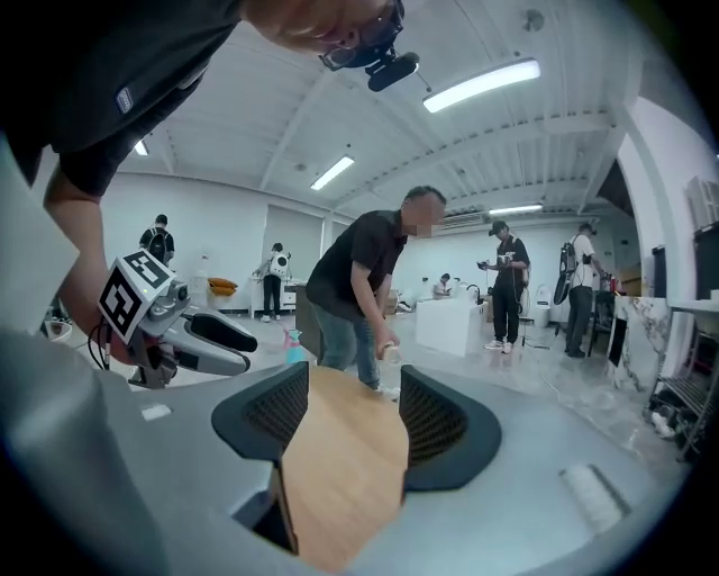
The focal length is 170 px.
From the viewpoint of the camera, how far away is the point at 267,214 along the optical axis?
11.374 ft

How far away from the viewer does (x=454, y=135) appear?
1.641 meters

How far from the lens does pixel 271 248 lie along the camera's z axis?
11.626 feet

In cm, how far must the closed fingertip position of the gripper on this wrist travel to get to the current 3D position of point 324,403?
47.7

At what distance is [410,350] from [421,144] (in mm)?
2805

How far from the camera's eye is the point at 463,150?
1.718 meters

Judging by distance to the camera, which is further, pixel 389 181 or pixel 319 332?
pixel 389 181

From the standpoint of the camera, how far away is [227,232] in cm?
291.0

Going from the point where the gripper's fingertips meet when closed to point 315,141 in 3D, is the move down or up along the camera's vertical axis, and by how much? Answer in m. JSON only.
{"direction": "up", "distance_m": 1.974}

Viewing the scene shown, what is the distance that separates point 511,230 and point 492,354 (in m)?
3.495

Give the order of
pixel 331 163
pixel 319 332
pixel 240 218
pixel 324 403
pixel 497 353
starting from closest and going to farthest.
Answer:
pixel 324 403, pixel 319 332, pixel 497 353, pixel 331 163, pixel 240 218

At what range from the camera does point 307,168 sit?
2.443 meters

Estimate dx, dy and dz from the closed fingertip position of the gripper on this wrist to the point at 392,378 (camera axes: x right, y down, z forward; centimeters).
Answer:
(31.5, 79.5, 127.1)

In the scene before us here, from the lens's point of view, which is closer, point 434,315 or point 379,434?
point 379,434

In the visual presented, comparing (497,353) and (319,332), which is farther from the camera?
(497,353)

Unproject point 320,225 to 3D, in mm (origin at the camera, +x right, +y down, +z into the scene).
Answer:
(-995, -1533, 4397)

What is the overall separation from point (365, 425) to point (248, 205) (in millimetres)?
4191

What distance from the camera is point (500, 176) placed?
7.245ft

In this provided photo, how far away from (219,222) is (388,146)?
3.379 metres

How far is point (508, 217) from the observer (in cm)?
323.5

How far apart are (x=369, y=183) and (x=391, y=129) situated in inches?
49.40

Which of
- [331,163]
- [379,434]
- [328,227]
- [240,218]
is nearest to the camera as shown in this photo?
[379,434]

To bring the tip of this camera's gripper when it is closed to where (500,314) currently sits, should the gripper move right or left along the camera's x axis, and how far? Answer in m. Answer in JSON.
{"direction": "right", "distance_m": 1.838}

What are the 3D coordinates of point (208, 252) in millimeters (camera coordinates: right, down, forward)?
(-2911, -586, 2674)

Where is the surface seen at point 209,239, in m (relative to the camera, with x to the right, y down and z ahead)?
(-2.917, -0.857, 2.680)

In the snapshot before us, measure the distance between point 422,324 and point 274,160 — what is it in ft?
10.146

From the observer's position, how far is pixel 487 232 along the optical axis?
3755 millimetres
